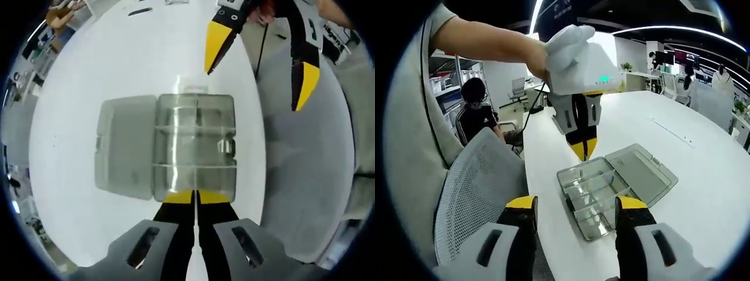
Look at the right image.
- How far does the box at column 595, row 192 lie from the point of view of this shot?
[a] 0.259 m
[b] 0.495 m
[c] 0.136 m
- a
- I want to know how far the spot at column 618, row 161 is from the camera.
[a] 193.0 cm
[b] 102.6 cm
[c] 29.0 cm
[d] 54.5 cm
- c
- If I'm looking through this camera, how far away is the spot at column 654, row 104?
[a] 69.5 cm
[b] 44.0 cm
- a
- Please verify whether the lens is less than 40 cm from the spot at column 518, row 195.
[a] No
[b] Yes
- b
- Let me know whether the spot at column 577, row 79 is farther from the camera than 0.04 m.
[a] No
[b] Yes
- b
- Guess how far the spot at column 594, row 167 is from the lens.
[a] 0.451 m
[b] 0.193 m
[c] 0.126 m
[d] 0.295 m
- d
